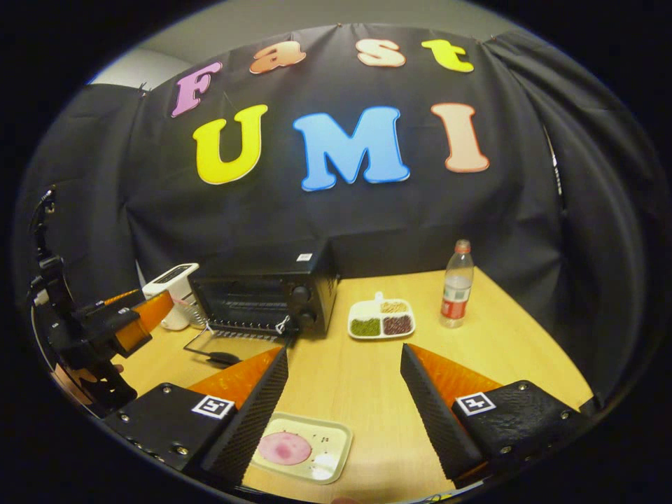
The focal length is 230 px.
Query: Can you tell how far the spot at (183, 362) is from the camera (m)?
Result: About 0.38m from the camera.
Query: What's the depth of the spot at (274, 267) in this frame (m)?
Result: I'd estimate 0.47m.
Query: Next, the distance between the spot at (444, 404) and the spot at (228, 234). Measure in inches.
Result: That's roughly 32in.
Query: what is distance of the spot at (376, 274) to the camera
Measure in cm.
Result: It's about 74cm away.
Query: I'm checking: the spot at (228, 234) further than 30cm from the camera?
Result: yes
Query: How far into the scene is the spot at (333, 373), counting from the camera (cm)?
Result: It's 36cm away.
